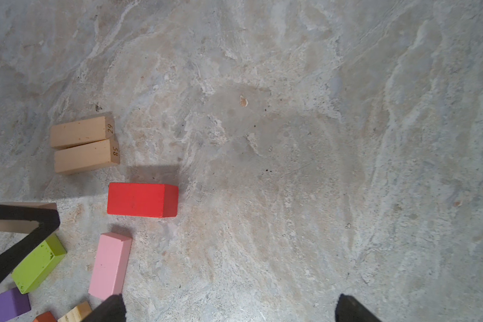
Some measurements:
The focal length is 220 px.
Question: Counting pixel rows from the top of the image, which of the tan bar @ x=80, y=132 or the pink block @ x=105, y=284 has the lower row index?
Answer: the tan bar

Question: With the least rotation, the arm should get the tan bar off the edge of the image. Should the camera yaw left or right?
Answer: right

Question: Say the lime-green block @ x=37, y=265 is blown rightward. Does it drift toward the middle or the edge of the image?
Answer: the middle

